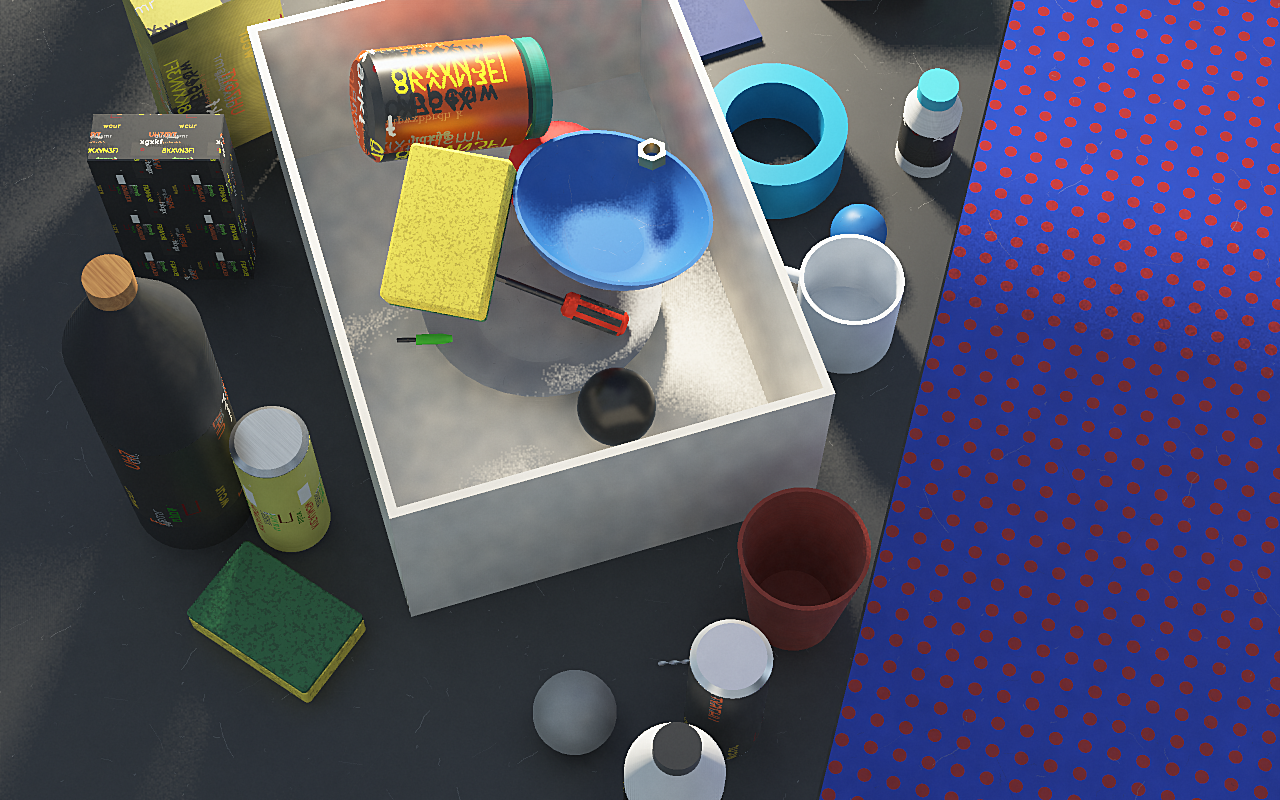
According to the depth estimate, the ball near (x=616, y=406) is 1.54m from the camera.
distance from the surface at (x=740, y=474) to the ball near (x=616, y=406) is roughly 0.11m
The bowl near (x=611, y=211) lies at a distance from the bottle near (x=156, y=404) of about 0.39m.
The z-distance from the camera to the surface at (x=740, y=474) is 1.49m.
